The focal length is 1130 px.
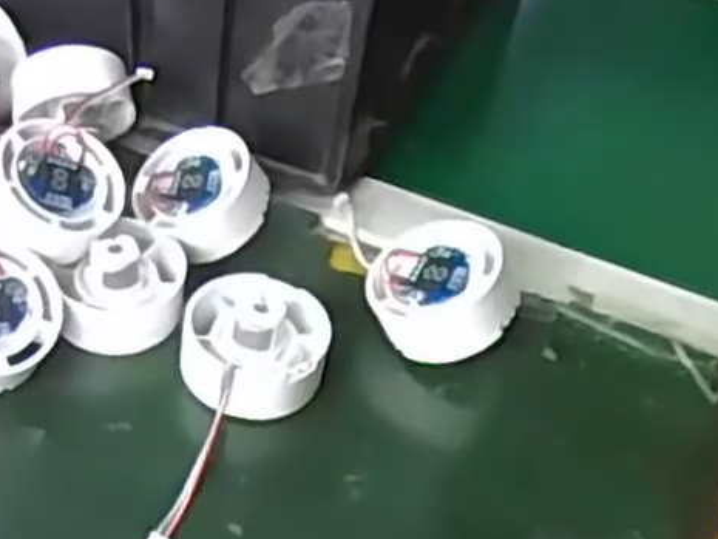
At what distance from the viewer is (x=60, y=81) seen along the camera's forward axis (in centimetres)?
50.2

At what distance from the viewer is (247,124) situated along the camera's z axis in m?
0.502

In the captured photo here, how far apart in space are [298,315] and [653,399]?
140 mm

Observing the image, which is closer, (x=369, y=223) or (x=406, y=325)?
(x=406, y=325)

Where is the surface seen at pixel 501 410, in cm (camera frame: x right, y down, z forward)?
(5.2, 5.2, 44.3)

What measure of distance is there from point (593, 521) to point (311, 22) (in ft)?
0.722

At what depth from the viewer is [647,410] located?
0.455 metres

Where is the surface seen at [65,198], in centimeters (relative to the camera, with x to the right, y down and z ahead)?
(-11.4, -2.7, 42.8)

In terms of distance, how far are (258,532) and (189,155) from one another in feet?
0.550

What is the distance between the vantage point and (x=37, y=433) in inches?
15.98

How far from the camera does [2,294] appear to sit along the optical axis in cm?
40.4

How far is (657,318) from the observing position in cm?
49.7

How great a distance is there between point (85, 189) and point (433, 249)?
0.140 meters

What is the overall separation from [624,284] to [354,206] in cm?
12.1

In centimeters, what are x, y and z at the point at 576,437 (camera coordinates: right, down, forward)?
(8.0, 6.2, 44.2)

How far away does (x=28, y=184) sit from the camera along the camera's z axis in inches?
16.46

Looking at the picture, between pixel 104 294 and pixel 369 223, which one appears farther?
pixel 369 223

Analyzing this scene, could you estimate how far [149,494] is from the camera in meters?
0.394

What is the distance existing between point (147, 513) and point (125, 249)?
0.339ft

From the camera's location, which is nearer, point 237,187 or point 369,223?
point 237,187

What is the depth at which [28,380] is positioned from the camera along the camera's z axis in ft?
1.370
